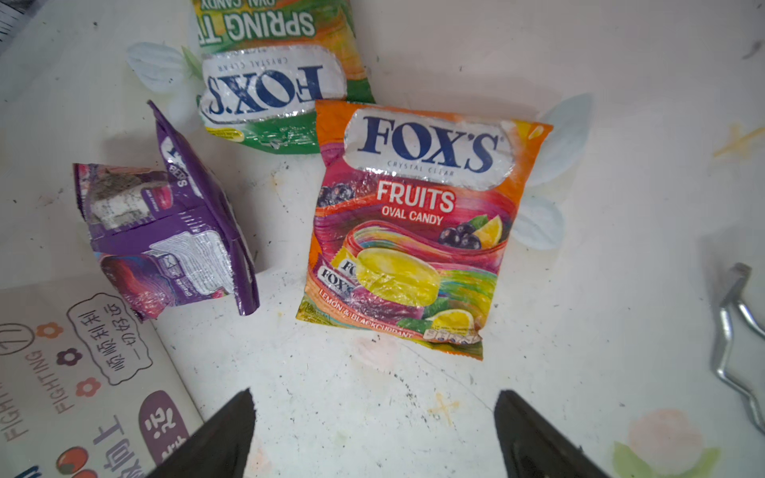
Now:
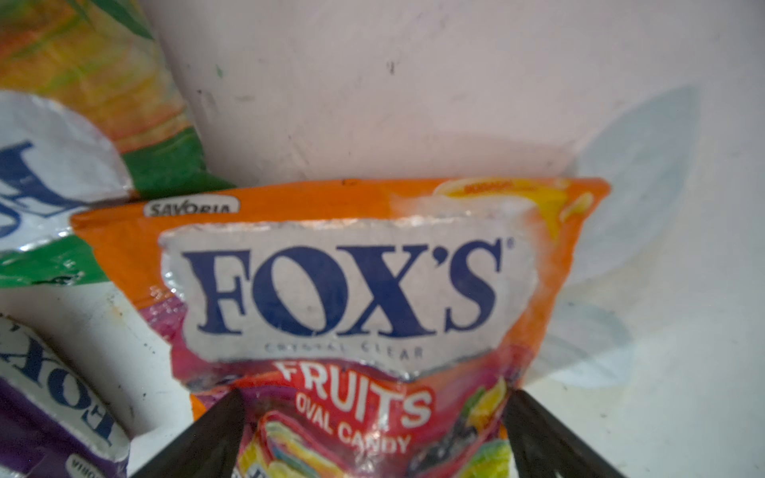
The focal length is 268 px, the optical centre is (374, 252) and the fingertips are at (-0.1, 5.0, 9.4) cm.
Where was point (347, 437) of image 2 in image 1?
[414, 217]
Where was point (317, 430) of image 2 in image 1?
[396, 220]
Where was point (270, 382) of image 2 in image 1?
[368, 202]
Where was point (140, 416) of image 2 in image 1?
[260, 258]
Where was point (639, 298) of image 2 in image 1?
[567, 196]
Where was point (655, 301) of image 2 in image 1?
[574, 198]
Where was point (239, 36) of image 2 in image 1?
[391, 45]
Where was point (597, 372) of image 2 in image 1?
[545, 240]
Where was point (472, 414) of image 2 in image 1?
[479, 232]
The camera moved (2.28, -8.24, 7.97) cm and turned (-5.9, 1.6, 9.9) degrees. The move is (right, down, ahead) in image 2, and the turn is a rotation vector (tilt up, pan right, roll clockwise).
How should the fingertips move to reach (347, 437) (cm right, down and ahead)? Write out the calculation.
In image 1: (414, 217)
Lens distortion: small
Without the rotation = (414, 217) rotated by (5.9, -1.6, -9.9) degrees = (398, 183)
Parallax in y = 183 − 437 = -254 px
Pixels from centre = 183 − 252 = -69 px
Depth = (focal length × move down − pixels from centre × move ahead) ÷ parallax = (268 × (-8.24) − (-69) × 7.97) ÷ (-254) = (-2208.32 − (-549.93)) ÷ (-254) = -1658.39 ÷ (-254) = 6.5 cm
Right of the camera ≈ -0.7 cm
Down from the camera ≈ 4.2 cm
From the fingertips = (right, down, depth) − fingertips = (-0.7, 4.2, 6.5) − (-0.1, 5.0, 9.4) = (-0.6, -0.8, -2.9) cm
Is that point where the fingertips would close? no
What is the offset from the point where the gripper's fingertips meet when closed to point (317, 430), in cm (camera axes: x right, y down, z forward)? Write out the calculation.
In image 1: (396, 220)
Lens distortion: small
Without the rotation = (396, 220) rotated by (5.9, -1.6, -9.9) degrees = (381, 189)
Parallax in y = 189 − 430 = -241 px
Pixels from centre = 189 − 252 = -63 px
Depth = (focal length × move down − pixels from centre × move ahead) ÷ parallax = (268 × (-8.24) − (-63) × 7.97) ÷ (-241) = (-2208.32 − (-502.11)) ÷ (-241) = -1706.21 ÷ (-241) = 7.1 cm
Right of the camera ≈ -1.5 cm
Down from the camera ≈ 4.4 cm
From the fingertips = (right, down, depth) − fingertips = (-1.5, 4.4, 7.1) − (-0.1, 5.0, 9.4) = (-1.4, -0.6, -2.3) cm
Is that point where the fingertips would close? maybe
